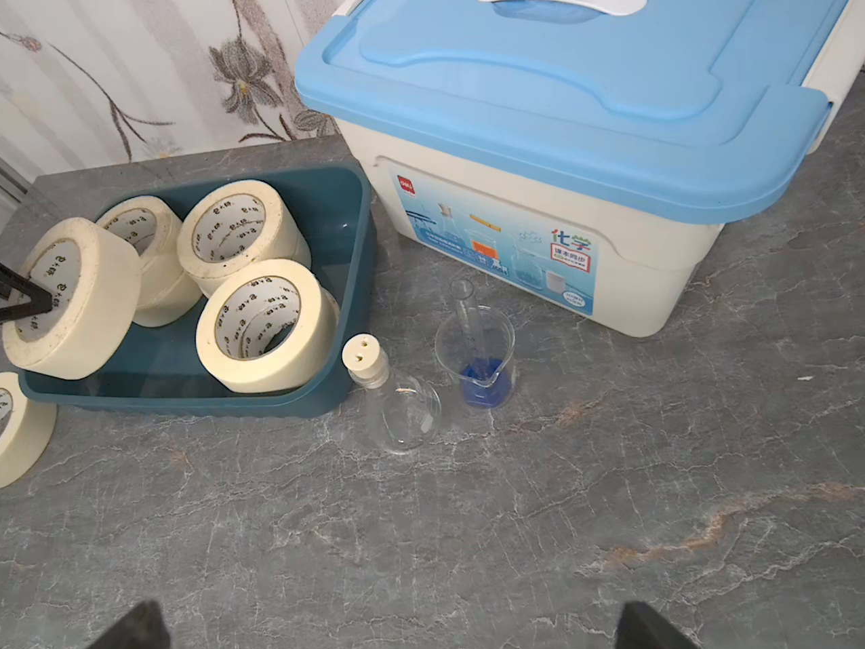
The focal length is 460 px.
Ignoring left-right and up-down, how far ahead of the fingers along the gripper's axis is the storage box near column 564, row 138?
A) 0.106 m
B) 0.054 m
C) 0.208 m
C
how far is the storage box near column 564, row 138 off the gripper centerline, left or right?
A) 0.092 m to the left
B) 0.092 m to the right
B
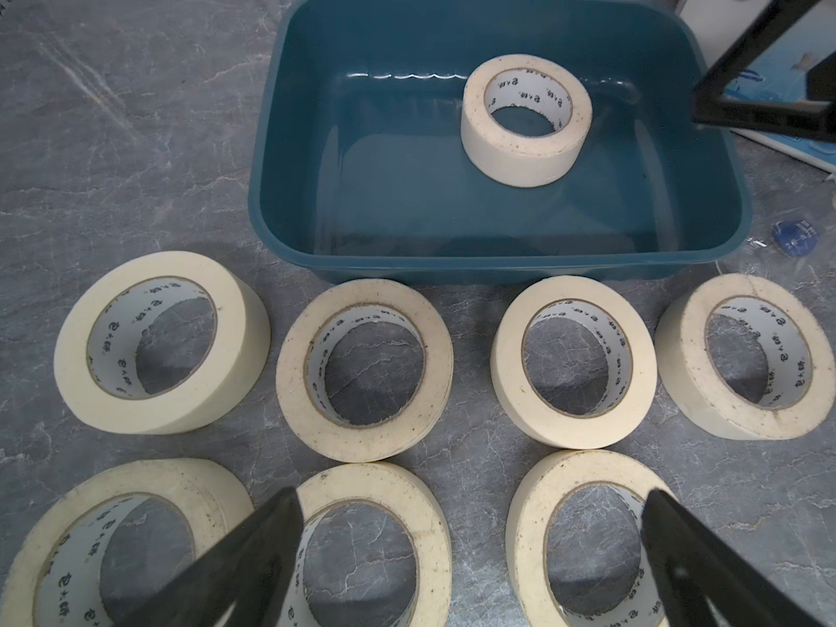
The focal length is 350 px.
Ignoring left-right and up-down, how far ahead of the fingers along the gripper's axis is the roll near column 791, row 408?
A) 0.244 m
B) 0.125 m
C) 0.064 m
B
how far is the roll near column 791, row 408 off the gripper centerline, left or right?
A) 0.225 m to the left
B) 0.225 m to the right
B
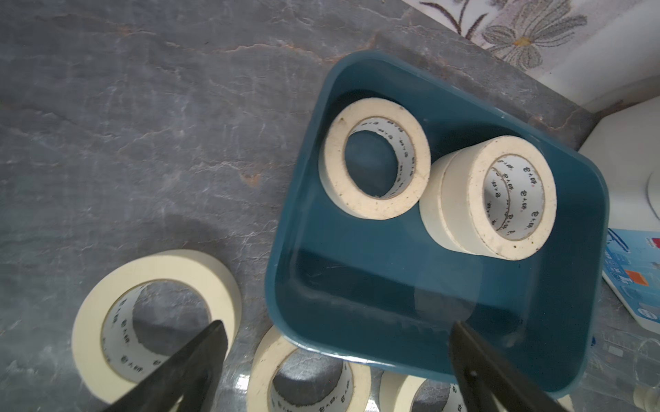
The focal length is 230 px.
Ignoring left-right and up-down, how far ahead of the fingers along the gripper's axis is the roll near column 374, row 115?
A) 0.182 m
B) 0.356 m
A
how far is the roll near column 374, row 115 off the gripper centerline, left or right?
A) 0.040 m to the right
B) 0.040 m to the left
A
